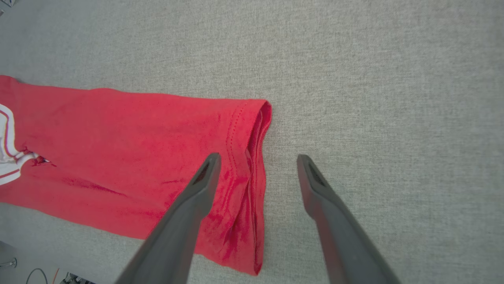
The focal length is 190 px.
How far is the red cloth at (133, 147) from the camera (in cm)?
18.2
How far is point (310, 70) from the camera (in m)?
0.147
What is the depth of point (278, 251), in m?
0.145
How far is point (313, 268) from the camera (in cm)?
13.7
